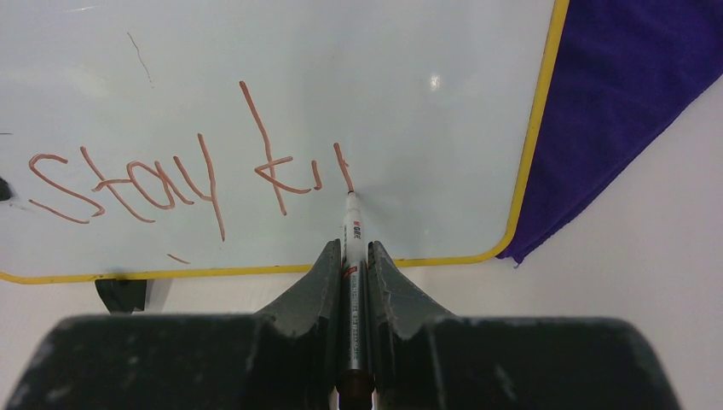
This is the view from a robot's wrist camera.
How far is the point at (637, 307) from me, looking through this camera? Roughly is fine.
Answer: 244 millimetres
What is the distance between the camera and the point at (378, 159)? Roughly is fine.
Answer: 202 millimetres
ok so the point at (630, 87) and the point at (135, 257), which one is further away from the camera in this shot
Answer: the point at (630, 87)
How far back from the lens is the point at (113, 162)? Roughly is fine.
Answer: 201 millimetres
